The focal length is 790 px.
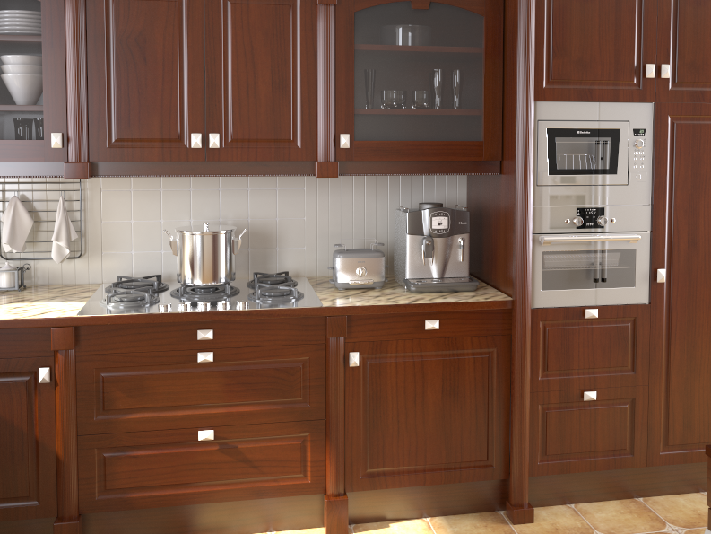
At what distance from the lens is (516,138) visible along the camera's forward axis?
2.77 m

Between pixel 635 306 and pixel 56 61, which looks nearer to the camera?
pixel 56 61

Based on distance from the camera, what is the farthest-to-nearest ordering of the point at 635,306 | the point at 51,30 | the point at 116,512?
1. the point at 635,306
2. the point at 116,512
3. the point at 51,30

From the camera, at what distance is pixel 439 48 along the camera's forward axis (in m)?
2.85

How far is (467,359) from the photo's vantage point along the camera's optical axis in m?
2.92

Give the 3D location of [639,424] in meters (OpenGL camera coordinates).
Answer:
(1.09, -0.60, -3.08)

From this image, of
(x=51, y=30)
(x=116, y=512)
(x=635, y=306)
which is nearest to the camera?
(x=51, y=30)

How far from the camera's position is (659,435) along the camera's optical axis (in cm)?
311

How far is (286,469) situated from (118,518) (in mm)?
584

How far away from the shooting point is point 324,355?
9.30 feet

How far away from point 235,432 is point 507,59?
1.65 m

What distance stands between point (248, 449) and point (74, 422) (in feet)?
1.92

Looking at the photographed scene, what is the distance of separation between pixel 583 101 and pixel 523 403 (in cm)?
112

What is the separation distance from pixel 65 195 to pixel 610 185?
2115mm

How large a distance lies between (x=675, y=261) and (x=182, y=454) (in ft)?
6.35

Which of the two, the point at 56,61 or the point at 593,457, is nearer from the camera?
the point at 56,61

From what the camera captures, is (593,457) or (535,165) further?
(593,457)

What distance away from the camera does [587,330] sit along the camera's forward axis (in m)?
2.99

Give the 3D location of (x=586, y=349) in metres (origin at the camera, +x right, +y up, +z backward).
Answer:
(0.87, -0.31, -3.00)

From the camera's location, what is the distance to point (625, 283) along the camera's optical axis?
2990 mm

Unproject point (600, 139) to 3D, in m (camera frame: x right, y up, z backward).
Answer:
(0.91, 0.47, -2.89)

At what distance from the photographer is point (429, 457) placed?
296 centimetres

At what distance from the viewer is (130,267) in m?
3.24
